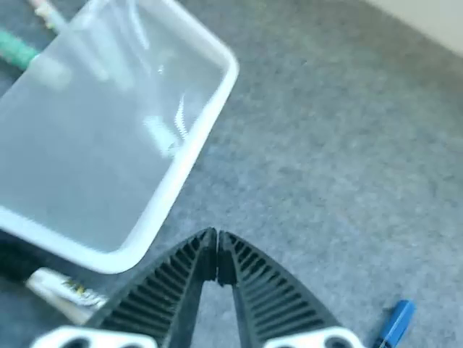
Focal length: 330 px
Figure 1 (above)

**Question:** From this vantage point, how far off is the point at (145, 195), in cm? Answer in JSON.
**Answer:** {"result_cm": 23}

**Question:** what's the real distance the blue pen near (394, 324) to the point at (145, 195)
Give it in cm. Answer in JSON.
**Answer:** {"result_cm": 21}

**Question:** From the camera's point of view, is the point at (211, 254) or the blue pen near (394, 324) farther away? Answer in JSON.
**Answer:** {"result": "blue pen near (394, 324)"}

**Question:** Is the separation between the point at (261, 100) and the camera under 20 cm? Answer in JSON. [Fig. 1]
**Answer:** {"result": false}

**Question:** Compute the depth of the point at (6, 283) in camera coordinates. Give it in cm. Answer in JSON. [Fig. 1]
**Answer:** {"result_cm": 19}

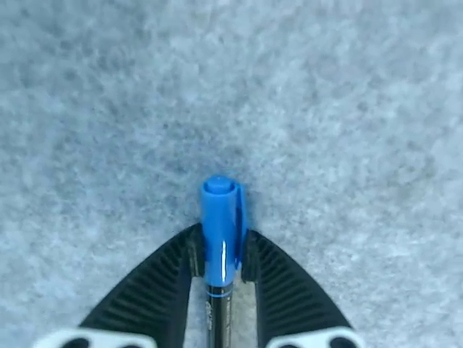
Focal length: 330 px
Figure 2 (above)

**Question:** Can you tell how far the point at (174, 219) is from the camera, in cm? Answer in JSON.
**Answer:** {"result_cm": 13}

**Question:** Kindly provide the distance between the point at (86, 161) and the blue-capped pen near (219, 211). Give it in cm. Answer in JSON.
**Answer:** {"result_cm": 5}

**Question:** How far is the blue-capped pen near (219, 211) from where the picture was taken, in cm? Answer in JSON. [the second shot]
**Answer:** {"result_cm": 12}

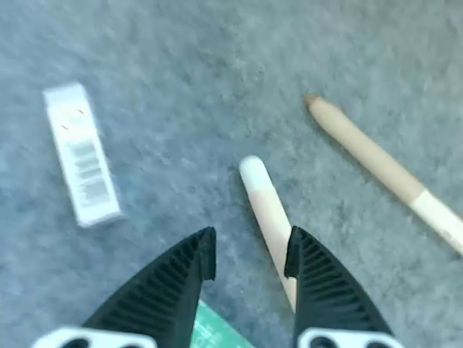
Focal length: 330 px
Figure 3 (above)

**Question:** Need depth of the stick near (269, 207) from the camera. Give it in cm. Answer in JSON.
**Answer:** {"result_cm": 13}

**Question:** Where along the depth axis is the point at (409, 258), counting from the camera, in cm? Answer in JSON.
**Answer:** {"result_cm": 14}

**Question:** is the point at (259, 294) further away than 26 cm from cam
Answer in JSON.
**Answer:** {"result": false}

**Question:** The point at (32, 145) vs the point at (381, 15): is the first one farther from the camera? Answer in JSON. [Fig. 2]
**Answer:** {"result": true}

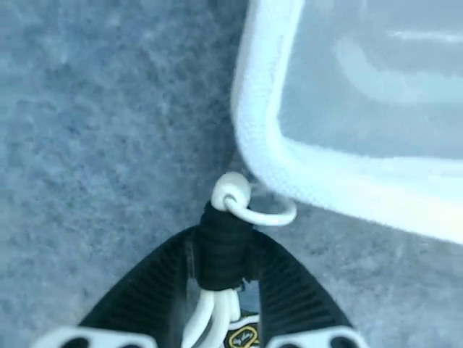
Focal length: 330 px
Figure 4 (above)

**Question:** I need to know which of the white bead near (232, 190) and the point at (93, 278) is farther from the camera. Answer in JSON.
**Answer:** {"result": "point at (93, 278)"}

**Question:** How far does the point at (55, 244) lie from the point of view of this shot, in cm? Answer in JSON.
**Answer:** {"result_cm": 13}

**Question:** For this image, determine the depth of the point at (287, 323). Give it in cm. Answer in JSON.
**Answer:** {"result_cm": 8}

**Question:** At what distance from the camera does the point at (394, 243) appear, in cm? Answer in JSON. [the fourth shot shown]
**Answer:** {"result_cm": 12}

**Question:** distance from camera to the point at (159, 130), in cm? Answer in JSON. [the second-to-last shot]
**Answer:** {"result_cm": 14}

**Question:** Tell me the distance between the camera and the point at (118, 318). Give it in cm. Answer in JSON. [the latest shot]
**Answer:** {"result_cm": 8}

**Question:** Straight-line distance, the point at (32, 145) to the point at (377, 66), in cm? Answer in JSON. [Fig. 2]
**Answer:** {"result_cm": 12}

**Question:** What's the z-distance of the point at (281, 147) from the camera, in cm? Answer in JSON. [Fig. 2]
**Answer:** {"result_cm": 11}

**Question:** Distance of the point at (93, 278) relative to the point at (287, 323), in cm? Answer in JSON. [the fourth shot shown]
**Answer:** {"result_cm": 9}

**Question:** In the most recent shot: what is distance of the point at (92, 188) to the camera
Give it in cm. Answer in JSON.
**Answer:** {"result_cm": 12}

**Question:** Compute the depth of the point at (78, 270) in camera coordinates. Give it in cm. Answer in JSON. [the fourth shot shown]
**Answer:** {"result_cm": 13}

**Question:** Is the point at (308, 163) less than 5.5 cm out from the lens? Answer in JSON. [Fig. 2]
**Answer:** {"result": false}

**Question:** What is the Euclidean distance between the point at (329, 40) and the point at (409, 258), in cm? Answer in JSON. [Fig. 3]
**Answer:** {"result_cm": 11}

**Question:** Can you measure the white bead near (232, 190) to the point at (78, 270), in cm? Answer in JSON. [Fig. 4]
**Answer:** {"result_cm": 8}

